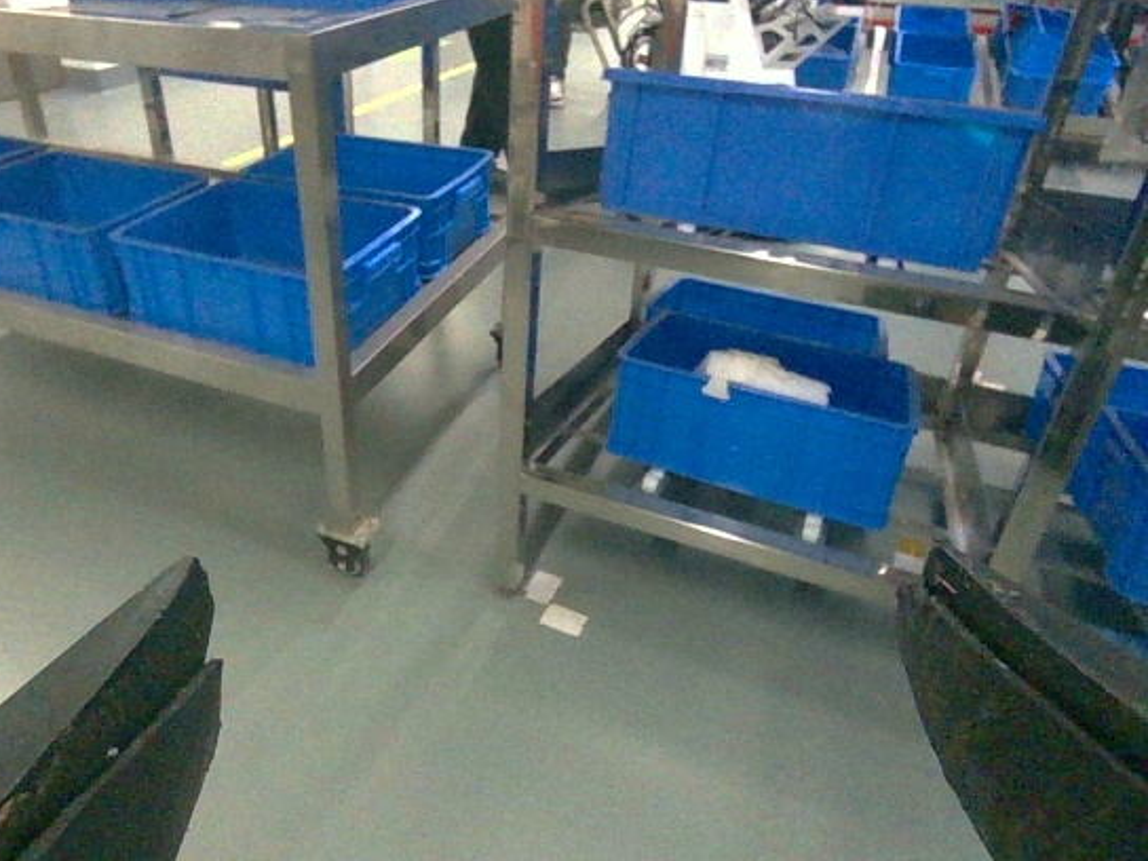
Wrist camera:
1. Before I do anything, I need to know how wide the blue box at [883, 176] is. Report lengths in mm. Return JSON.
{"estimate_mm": 167}
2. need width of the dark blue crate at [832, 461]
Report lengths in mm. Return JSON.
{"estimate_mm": 407}
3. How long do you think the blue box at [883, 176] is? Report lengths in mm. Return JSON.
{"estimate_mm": 457}
